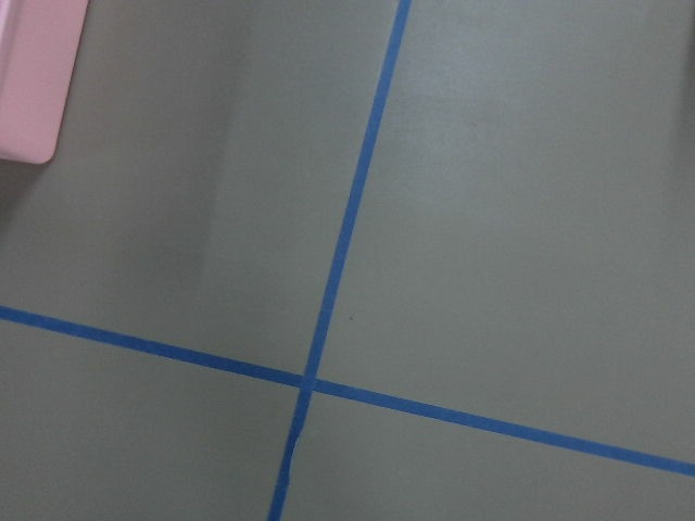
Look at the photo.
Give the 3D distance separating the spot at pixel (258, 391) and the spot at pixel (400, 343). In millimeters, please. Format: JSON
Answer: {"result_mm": 117}
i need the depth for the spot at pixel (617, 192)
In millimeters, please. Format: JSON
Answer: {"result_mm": 424}
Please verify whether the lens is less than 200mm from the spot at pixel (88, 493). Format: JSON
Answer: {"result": false}
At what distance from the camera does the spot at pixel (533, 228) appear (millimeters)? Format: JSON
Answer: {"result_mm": 416}
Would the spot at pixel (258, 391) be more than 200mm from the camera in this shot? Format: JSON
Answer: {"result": true}
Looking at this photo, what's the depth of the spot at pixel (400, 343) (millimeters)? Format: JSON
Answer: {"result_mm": 401}
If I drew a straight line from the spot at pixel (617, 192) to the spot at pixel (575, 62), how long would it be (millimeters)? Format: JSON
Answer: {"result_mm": 118}
